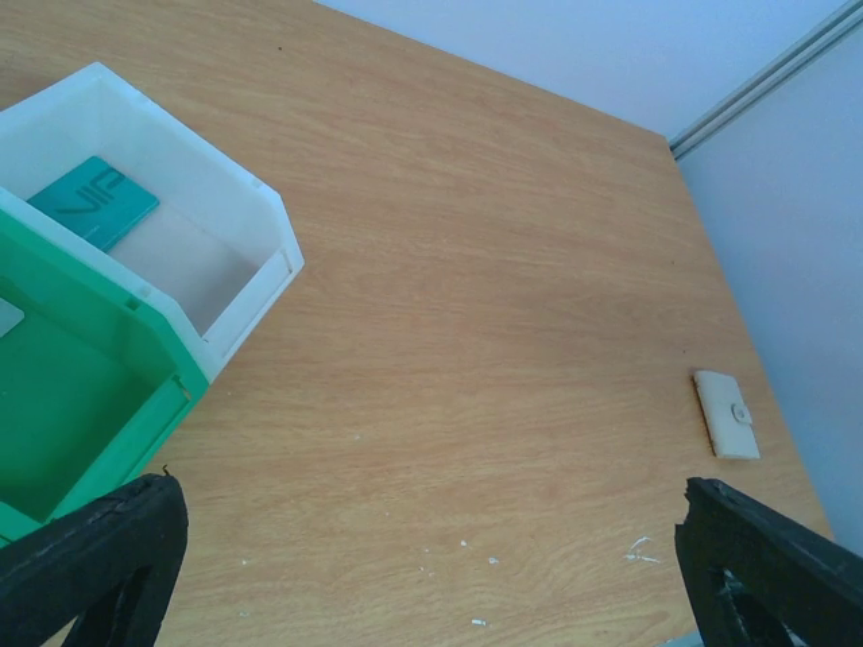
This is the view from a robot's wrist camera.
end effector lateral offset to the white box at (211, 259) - Left: 170 mm.
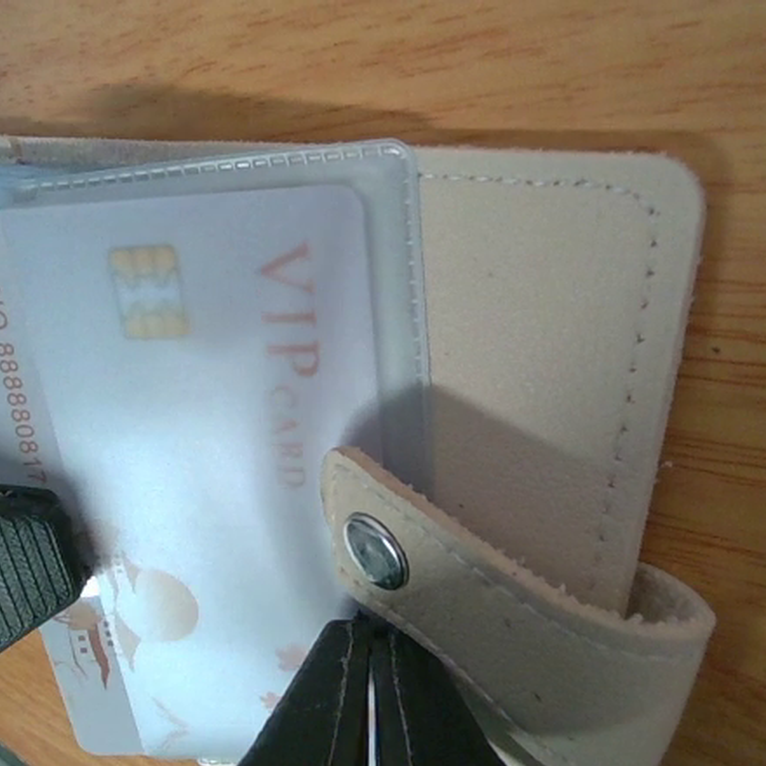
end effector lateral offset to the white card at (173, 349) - Left: 26 mm.
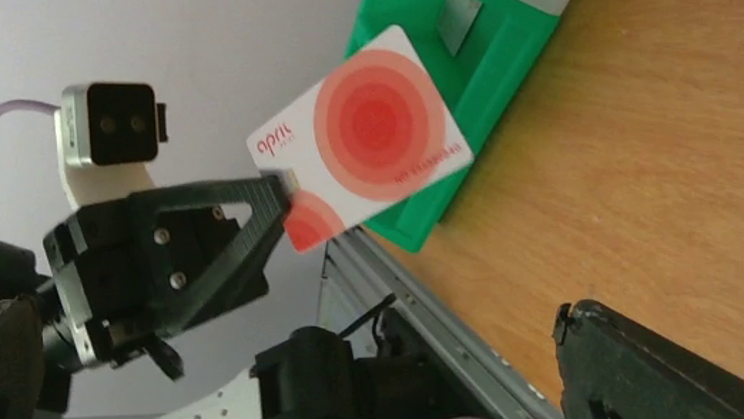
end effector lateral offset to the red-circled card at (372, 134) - Right: 27 mm.
